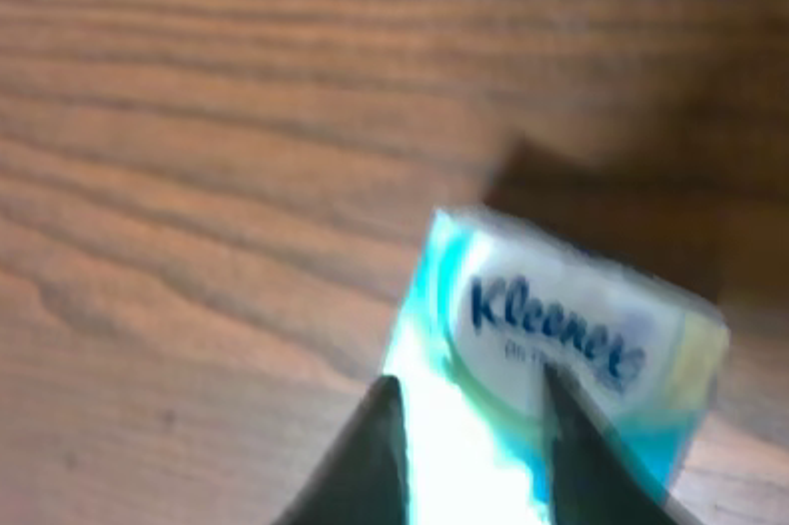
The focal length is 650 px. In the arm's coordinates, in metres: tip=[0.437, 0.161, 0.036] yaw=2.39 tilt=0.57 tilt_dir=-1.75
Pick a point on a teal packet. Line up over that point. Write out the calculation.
Teal packet: at (522, 304)
Spot straight below the gripper: (478, 406)
Gap right in the picture ≈ 0.007 m
Gap up in the picture ≈ 0.017 m
Picture right, in the arm's axes = (cos(yaw), sin(yaw)) = (cos(2.39), sin(2.39)) = (-0.731, 0.683)
Picture up, in the arm's axes = (-sin(yaw), cos(yaw)) = (-0.683, -0.731)
Move = gap right × picture right + gap up × picture up = 0.007 × (-0.731, 0.683) + 0.017 × (-0.683, -0.731) = (-0.017, -0.008) m
New position = tip + move = (0.437, 0.161) + (-0.017, -0.008) = (0.420, 0.153) m
Length of the move = √((-0.017)² + (-0.008)²) = 0.019 m
Lined up to begin with (within 0.02 m)? 0.019 < 0.02, so yes
